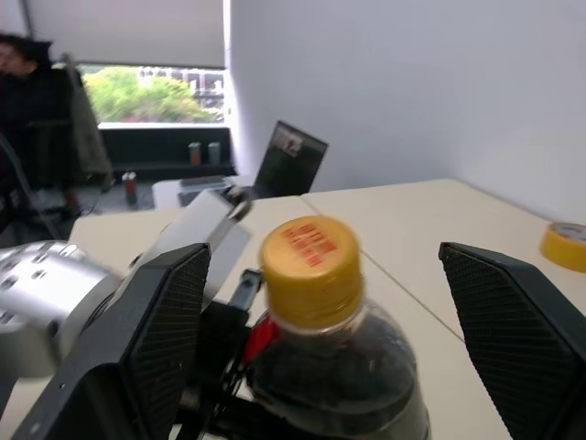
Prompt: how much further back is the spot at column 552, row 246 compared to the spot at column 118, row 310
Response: 427mm

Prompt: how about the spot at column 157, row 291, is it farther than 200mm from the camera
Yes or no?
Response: no

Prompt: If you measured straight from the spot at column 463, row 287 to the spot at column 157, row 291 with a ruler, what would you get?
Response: 73mm

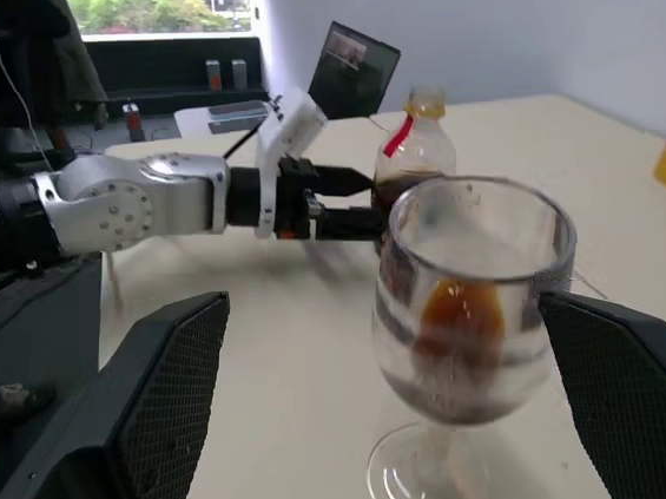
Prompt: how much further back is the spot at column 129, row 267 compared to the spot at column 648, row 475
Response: 355mm

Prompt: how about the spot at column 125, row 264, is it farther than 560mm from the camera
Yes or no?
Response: no

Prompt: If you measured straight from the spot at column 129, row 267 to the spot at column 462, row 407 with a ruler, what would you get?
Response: 346mm

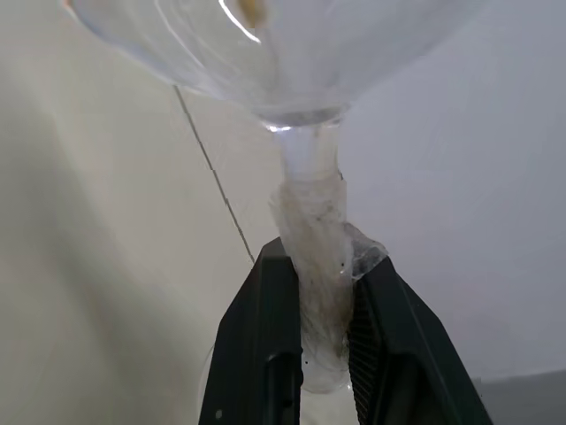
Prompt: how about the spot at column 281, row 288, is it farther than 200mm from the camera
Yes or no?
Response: no

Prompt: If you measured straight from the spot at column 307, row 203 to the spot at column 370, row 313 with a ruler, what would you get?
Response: 24mm

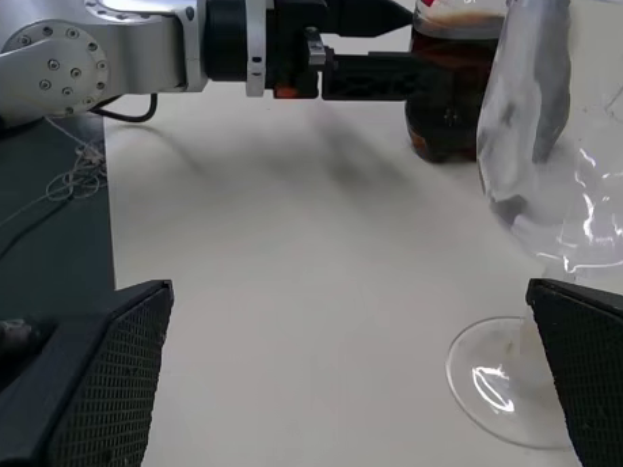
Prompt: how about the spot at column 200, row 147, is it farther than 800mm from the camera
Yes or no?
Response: no

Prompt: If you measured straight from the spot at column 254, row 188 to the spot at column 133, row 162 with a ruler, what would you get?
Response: 102mm

